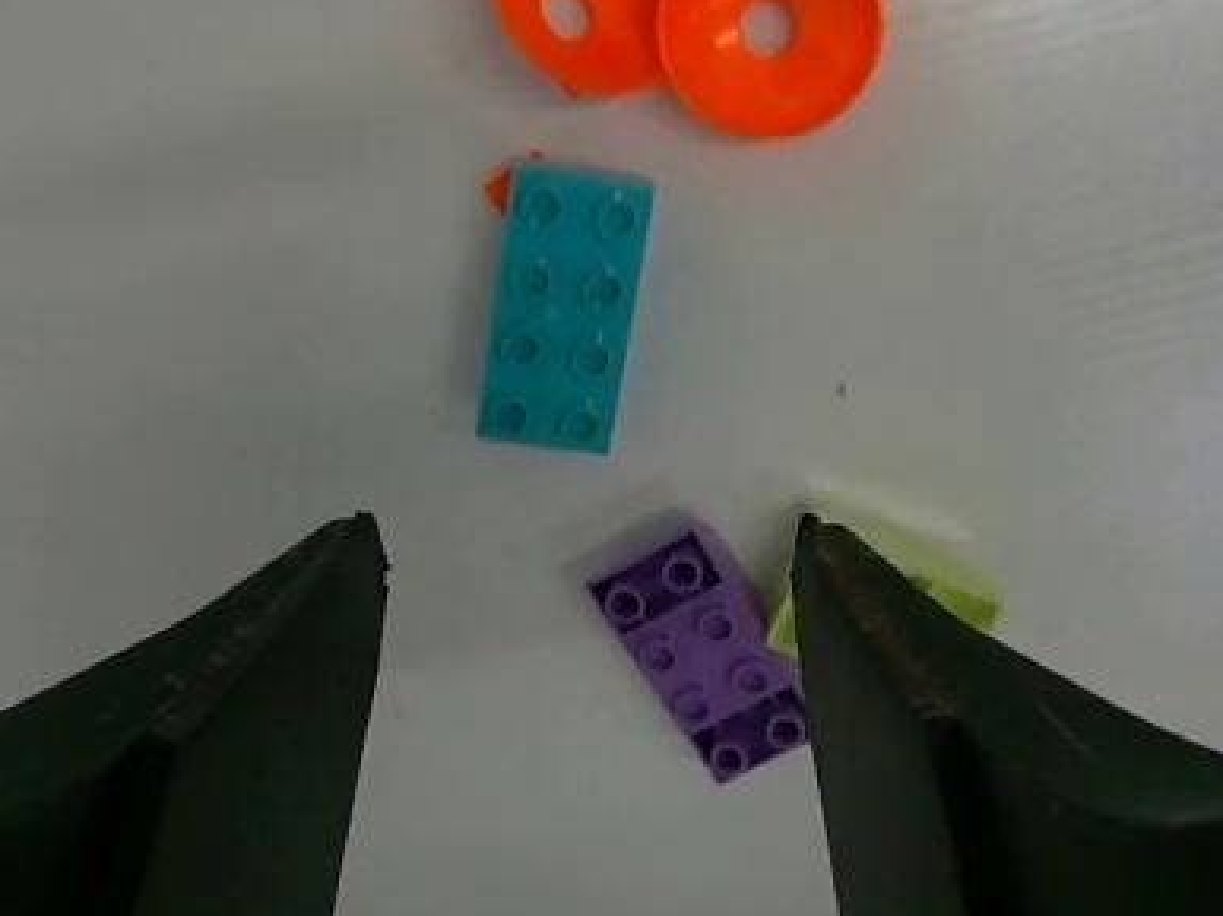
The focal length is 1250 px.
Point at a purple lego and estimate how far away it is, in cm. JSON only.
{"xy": [679, 603], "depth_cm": 29.4}
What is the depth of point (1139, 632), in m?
0.304
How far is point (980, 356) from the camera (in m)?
0.290
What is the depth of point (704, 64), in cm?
26.3
